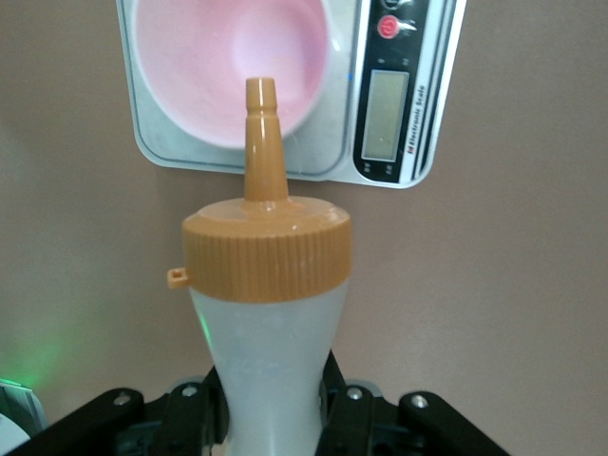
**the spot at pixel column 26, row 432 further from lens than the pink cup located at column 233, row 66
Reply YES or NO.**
YES

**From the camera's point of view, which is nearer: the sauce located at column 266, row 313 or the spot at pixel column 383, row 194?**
The sauce located at column 266, row 313

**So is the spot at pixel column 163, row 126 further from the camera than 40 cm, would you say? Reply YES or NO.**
NO

